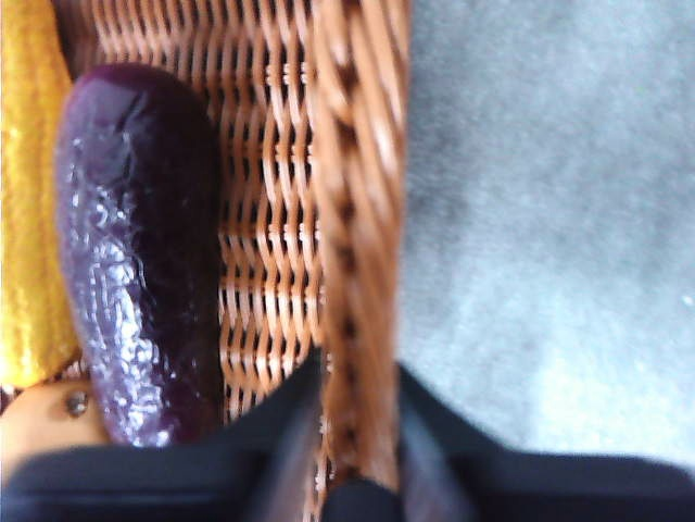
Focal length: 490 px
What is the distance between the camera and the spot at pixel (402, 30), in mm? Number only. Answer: 80
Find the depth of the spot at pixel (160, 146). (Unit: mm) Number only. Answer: 115
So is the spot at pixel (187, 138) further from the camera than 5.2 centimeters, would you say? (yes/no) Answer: yes
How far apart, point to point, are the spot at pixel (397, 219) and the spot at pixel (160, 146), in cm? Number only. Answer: 6.3
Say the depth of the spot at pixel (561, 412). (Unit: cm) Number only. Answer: 14.2
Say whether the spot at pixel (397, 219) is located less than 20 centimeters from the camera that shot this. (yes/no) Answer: yes
